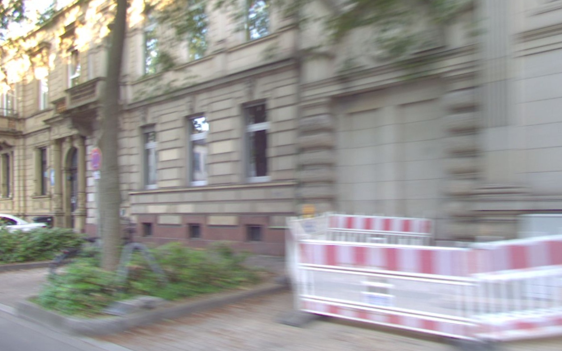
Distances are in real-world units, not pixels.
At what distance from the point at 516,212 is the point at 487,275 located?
396 cm

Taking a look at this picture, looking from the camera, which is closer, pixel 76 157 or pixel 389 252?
pixel 389 252

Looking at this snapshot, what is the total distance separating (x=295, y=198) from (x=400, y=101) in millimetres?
3342

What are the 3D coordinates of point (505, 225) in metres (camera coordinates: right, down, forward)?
(3.91, 0.86, 8.18)

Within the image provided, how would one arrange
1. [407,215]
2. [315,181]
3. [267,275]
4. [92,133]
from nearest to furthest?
1. [267,275]
2. [407,215]
3. [315,181]
4. [92,133]

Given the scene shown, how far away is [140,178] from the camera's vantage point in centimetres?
1621

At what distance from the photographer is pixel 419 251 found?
5013mm

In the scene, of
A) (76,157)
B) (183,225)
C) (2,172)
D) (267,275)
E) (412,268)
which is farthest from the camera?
(2,172)

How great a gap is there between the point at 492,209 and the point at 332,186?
3.78 meters

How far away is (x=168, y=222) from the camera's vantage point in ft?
48.7

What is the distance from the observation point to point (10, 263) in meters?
11.3

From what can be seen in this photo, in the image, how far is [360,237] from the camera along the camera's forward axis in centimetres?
1042

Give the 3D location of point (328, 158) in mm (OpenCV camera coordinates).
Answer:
(1103, -370, 10912)

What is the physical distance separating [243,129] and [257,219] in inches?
99.4

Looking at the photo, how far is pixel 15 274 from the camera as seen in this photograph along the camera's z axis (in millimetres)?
10524

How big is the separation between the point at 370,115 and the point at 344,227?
2608 mm

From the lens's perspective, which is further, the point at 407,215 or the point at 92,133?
the point at 92,133

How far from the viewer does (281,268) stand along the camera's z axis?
988 cm

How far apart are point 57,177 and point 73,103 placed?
13.7ft

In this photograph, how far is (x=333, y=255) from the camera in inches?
224

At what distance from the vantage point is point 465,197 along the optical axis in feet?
29.2

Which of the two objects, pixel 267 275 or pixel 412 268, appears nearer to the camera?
pixel 412 268

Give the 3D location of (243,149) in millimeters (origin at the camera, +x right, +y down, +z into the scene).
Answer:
(-1038, -688, 13073)
